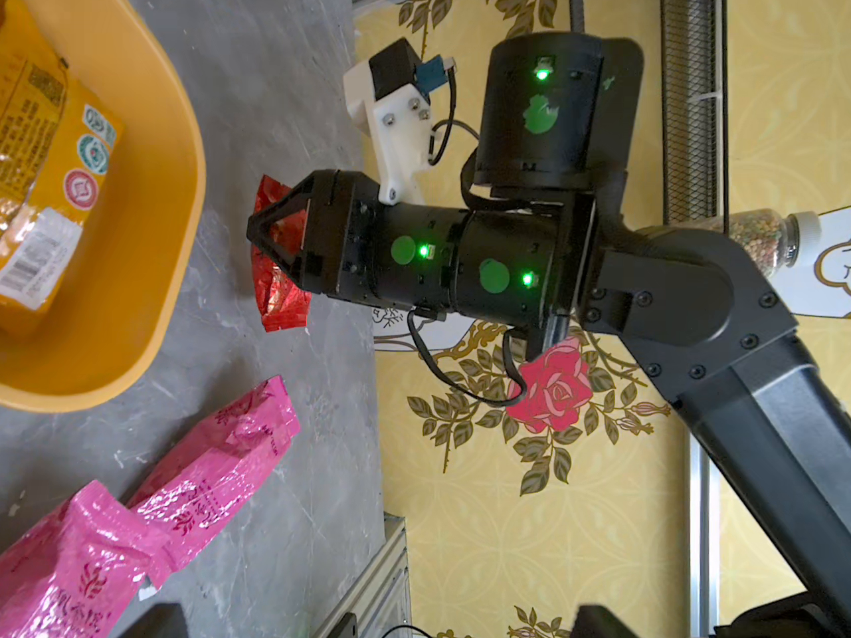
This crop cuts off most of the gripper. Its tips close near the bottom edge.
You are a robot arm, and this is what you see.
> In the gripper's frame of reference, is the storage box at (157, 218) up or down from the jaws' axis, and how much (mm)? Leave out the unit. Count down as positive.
-55
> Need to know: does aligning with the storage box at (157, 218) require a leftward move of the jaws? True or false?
true
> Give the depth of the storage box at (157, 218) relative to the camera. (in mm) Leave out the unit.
218
